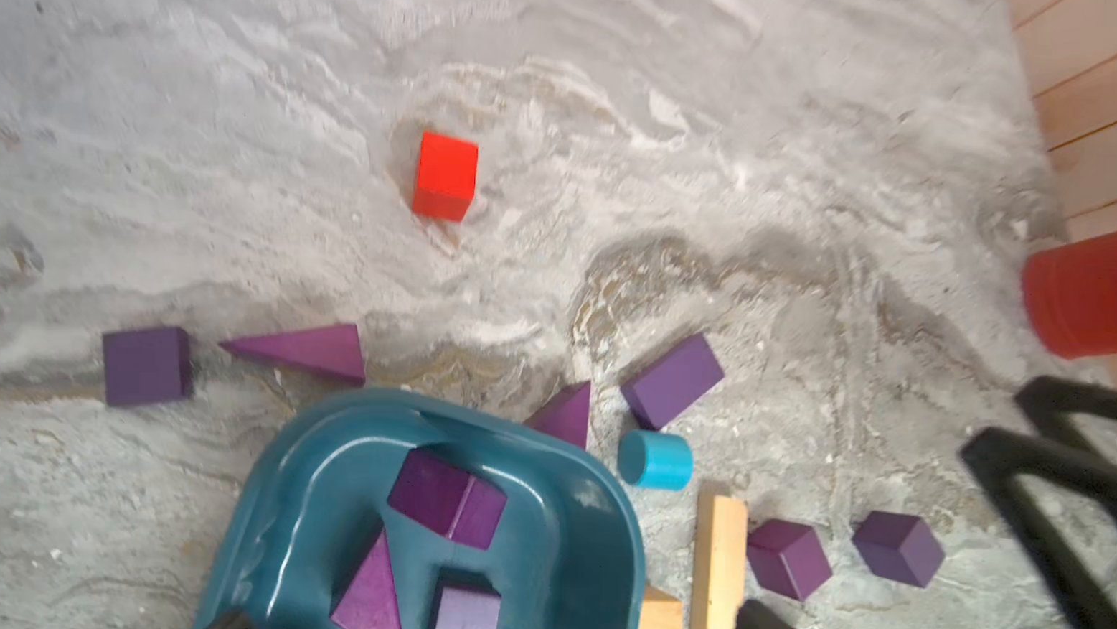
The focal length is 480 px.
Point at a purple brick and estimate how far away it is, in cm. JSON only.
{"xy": [681, 376], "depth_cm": 28.2}
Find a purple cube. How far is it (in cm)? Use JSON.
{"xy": [901, 550], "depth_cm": 29.2}
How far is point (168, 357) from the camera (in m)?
0.211
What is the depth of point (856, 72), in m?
0.380
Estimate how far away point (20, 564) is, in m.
0.199
